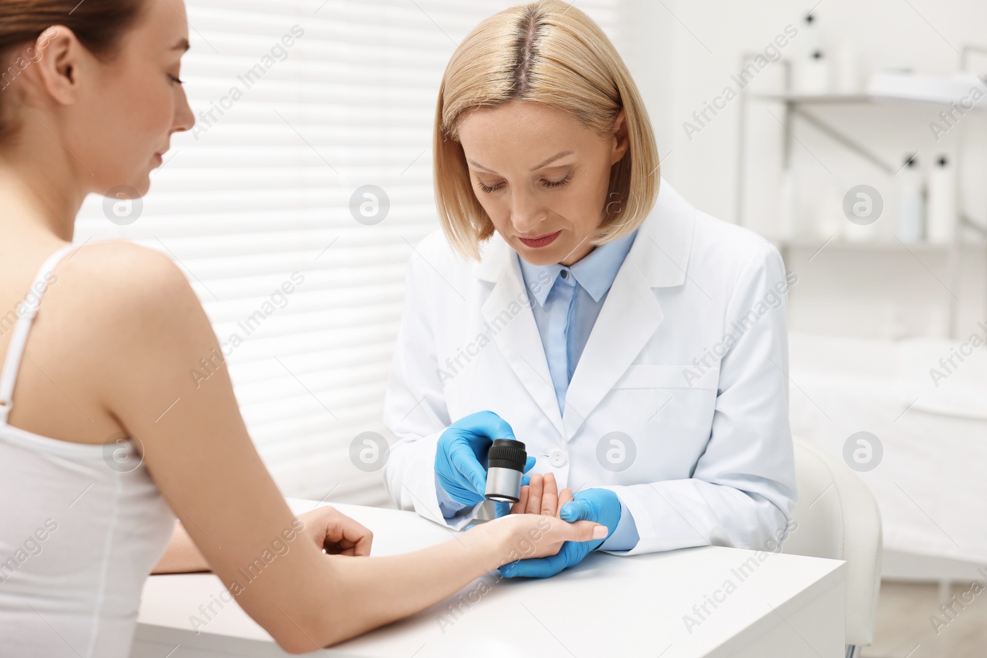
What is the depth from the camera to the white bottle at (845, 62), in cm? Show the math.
Opposite edges: (847, 37), (847, 94)
Actual size parallel to the image plane ≈ 20.4 cm
Size in pixels = 94 - 37 = 57 px
Focal length ≈ 860 px
Depth = focal length × actual size / size in pixels = 860 × 20.4 / 57 = 307.8 cm
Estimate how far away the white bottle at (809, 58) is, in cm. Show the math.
Opposite edges: (811, 11), (811, 94)
Actual size parallel to the image plane ≈ 30.2 cm
Size in pixels = 94 - 11 = 83 px
Depth = focal length × actual size / size in pixels = 860 × 30.2 / 83 = 312.9 cm
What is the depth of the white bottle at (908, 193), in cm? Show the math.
Opposite edges: (911, 154), (910, 243)
Actual size parallel to the image plane ≈ 30.6 cm
Size in pixels = √((911 - 910)² + (243 - 154)²) = 89 px
Depth = focal length × actual size / size in pixels = 860 × 30.6 / 89 = 295.7 cm
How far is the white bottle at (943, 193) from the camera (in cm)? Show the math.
Opposite edges: (945, 154), (940, 243)
Actual size parallel to the image plane ≈ 30.0 cm
Size in pixels = √((945 - 940)² + (243 - 154)²) = 89 px
Depth = focal length × actual size / size in pixels = 860 × 30.0 / 89 = 289.9 cm
